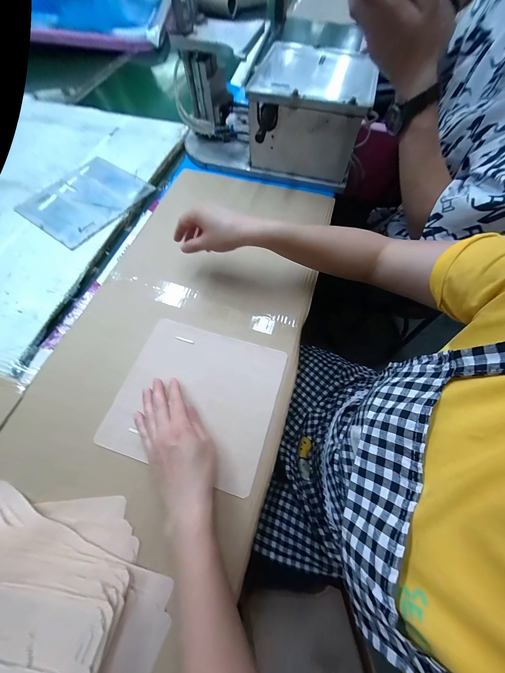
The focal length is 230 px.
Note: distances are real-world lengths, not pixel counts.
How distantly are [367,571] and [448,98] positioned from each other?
0.766m

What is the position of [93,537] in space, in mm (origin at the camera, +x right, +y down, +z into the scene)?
(-175, 223, 259)

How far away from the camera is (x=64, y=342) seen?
1.228 feet

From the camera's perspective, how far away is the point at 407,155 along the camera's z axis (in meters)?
0.364

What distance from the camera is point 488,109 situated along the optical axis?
1.170 ft

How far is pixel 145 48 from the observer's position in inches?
33.81

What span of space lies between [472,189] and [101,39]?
1.343 metres

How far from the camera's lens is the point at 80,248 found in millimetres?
436

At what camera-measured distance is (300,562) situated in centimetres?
40.0

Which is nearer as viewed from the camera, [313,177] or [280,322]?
[280,322]

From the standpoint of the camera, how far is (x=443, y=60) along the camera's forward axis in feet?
1.591

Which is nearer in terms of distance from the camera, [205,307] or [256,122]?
[205,307]

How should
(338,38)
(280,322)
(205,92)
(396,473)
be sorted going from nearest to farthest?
(396,473)
(280,322)
(205,92)
(338,38)

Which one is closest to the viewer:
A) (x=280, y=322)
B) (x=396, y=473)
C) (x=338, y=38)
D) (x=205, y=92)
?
(x=396, y=473)

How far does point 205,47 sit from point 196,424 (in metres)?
0.661

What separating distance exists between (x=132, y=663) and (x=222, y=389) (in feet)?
0.876

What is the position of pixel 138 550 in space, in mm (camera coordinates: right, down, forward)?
(-126, 238, 259)

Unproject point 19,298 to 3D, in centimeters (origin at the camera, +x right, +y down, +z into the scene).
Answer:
(-38.5, -6.2, 39.4)

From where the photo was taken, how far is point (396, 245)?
0.315 meters

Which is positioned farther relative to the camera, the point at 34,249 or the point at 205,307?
the point at 34,249

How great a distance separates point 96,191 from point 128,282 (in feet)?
0.825

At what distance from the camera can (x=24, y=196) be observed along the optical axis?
1.652ft

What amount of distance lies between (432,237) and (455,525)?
0.410m
